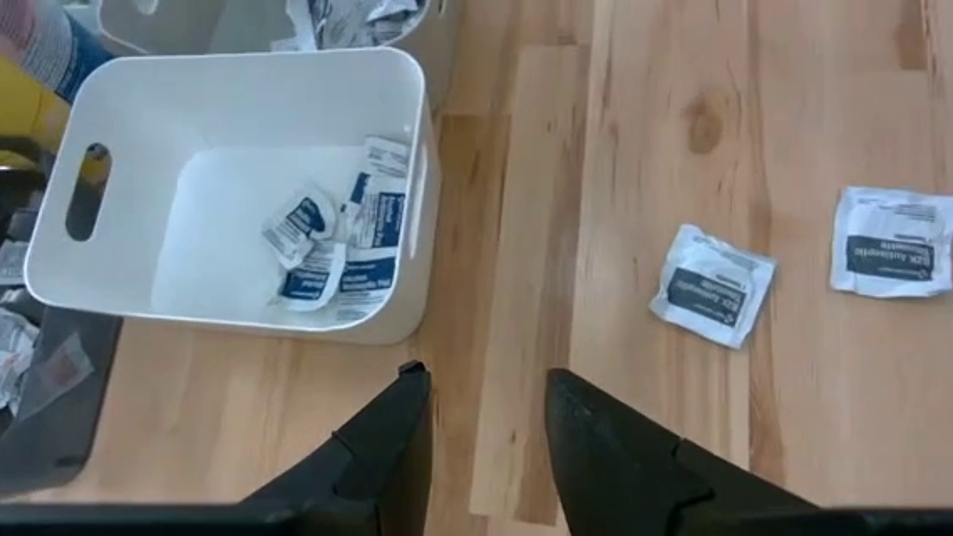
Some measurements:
Given the gripper's current pointing direction, how far ahead of the fingertips is the white bin at <228, 185> (inches)? Digits only.
10
left/right + up/down from the tool axis to the white bin at <228, 185>
[inches]
6 to the left, 0 up
